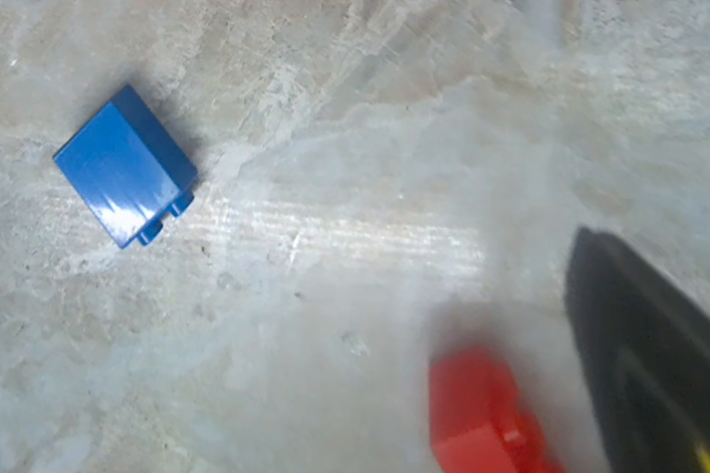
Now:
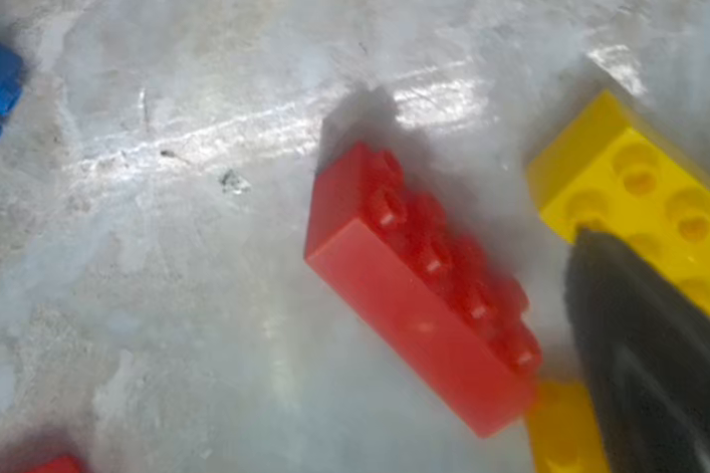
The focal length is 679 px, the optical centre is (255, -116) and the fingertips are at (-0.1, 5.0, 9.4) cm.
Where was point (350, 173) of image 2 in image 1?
[477, 378]
